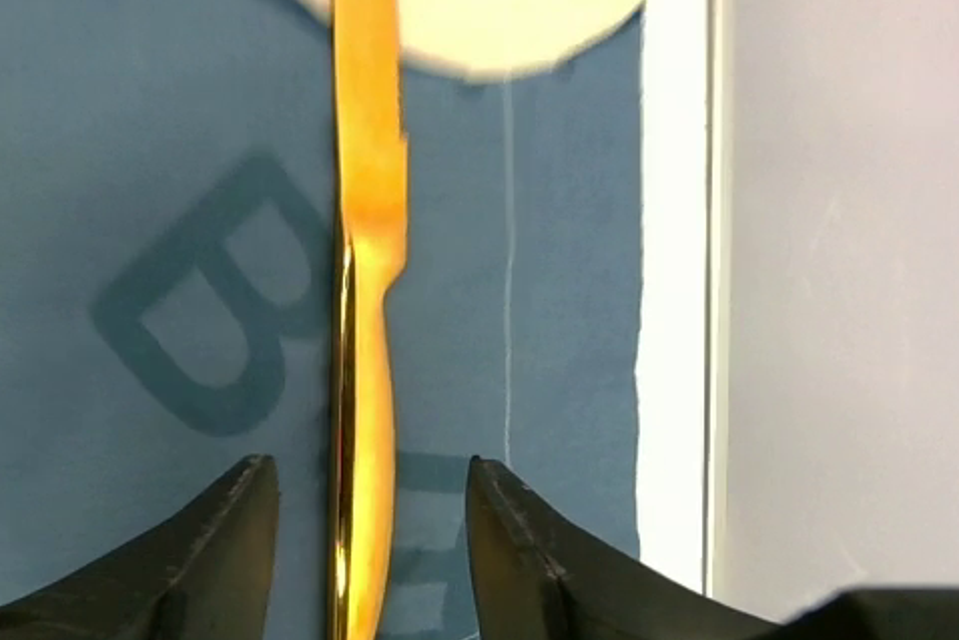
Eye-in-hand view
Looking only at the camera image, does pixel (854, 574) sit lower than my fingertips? Yes.
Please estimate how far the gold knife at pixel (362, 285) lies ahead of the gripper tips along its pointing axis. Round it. 0.06 m ahead.
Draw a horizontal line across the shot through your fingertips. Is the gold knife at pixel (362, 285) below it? No.
